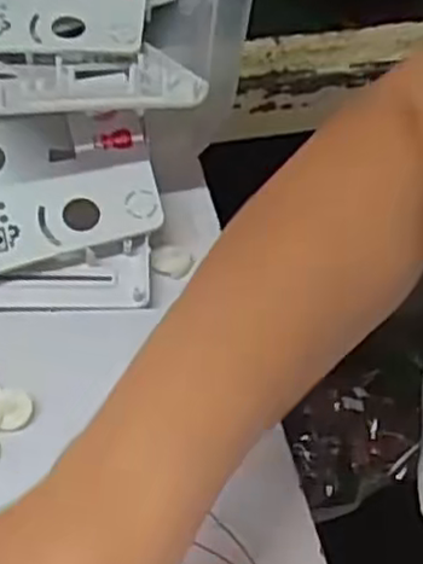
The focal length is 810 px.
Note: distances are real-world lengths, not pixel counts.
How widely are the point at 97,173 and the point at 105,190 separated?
0.45 inches

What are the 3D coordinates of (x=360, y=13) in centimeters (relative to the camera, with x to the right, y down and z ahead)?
(11.8, -21.0, 71.0)

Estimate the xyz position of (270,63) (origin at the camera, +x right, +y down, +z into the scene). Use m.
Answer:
(0.038, -0.143, 0.582)

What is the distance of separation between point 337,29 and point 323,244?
320mm

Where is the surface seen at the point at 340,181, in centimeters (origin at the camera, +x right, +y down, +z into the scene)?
(5.1, -3.8, 34.2)

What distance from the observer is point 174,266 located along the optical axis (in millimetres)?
475

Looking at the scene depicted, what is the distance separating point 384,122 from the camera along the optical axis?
13.55 inches

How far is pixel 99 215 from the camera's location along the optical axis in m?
0.465

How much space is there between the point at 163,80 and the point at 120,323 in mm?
144

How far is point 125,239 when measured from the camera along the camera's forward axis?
46.5 cm

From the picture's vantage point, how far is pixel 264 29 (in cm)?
60.8

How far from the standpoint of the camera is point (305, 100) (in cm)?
59.3

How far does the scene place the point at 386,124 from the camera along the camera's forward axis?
1.129 ft

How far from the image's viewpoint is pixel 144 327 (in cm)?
45.6

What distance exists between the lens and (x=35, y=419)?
0.404 m
